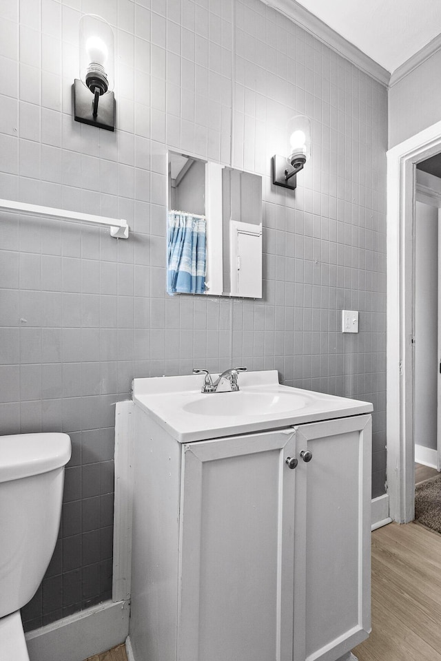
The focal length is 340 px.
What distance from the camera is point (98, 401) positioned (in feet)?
3.67

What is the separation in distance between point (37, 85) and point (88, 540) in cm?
141

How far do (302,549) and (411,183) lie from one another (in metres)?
1.90

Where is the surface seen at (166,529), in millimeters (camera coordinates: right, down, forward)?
(-125, 462, 800)

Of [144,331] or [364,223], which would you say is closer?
[144,331]

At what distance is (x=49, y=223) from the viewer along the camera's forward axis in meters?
1.04

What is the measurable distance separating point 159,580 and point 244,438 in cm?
42

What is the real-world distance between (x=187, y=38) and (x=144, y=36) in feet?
0.58

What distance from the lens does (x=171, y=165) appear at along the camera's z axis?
4.03 feet

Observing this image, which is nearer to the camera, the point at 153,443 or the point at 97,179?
the point at 153,443

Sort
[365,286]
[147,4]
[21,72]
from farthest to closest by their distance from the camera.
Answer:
[365,286], [147,4], [21,72]

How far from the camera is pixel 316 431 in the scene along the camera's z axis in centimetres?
93

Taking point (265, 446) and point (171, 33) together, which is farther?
point (171, 33)

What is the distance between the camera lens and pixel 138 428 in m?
1.11

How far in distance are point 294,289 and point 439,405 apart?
1.91 m

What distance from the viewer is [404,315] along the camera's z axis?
1860 millimetres

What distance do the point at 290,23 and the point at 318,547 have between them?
207 centimetres

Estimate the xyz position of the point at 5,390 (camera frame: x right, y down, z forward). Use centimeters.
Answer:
(-62, 17, 99)

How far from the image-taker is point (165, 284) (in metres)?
1.23

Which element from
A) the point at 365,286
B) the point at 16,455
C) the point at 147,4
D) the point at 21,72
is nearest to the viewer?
the point at 16,455

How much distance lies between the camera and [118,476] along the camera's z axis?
1.14 meters

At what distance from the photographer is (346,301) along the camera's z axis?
1.73 metres

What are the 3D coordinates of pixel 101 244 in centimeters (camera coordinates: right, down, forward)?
(-39, -28, 112)
